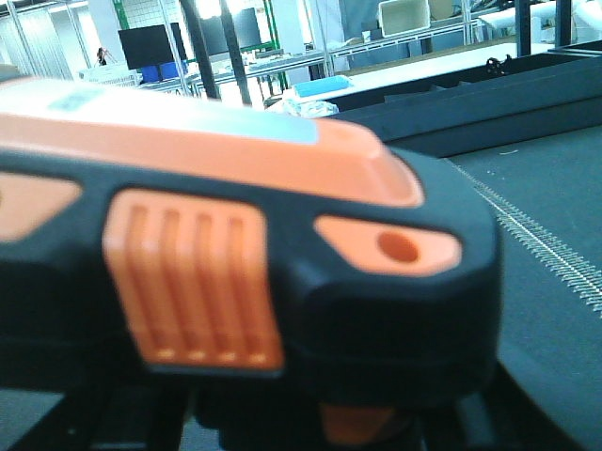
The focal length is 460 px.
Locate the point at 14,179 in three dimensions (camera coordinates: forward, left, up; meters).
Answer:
(0.062, 0.038, 0.004)

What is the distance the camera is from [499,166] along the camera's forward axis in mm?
584

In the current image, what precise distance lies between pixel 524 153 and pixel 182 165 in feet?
2.059

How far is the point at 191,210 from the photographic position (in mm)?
62

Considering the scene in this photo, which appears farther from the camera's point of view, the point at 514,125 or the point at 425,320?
the point at 514,125

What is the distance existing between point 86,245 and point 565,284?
35.4 cm

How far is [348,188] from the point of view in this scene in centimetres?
6.9

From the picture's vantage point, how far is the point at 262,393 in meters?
0.072

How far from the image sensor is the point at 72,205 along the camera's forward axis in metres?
0.060

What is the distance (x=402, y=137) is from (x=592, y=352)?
1.417 feet

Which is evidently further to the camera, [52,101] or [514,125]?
[514,125]

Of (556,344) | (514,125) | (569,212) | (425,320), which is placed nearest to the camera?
(425,320)

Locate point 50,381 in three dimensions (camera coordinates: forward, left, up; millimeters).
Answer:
(66, 35, -24)

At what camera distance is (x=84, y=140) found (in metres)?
0.067

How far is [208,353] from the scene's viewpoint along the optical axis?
0.217ft

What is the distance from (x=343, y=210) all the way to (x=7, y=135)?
1.93 inches

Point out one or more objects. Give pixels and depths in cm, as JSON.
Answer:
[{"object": "scanner gun", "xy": [235, 272], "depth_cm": 5.9}]

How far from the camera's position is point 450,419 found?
7.4 cm
